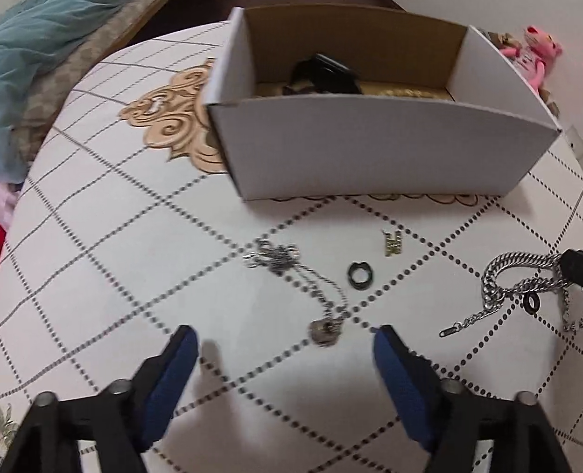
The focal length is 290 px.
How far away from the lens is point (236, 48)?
131 mm

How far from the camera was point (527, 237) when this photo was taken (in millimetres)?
145

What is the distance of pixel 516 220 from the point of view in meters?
0.150

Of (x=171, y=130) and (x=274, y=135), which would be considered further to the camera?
(x=171, y=130)

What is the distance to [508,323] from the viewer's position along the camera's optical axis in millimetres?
123

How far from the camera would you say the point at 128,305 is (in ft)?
0.444

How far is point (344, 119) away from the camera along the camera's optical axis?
106mm

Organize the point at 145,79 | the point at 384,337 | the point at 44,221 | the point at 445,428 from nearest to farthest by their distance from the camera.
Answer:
the point at 445,428 → the point at 384,337 → the point at 44,221 → the point at 145,79

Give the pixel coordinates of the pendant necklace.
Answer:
(325,332)

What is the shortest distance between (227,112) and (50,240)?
0.171 meters

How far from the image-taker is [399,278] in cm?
13.8

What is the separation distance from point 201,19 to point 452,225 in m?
1.794

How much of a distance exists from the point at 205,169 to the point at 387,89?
0.153m

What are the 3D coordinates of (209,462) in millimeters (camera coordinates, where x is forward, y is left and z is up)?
(100, 38, -107)

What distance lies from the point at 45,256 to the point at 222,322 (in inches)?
5.89

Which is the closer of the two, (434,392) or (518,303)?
(434,392)

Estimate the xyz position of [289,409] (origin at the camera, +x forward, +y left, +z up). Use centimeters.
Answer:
(11.3, 0.1, -7.8)

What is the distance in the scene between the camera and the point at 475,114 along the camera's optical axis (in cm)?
9.8
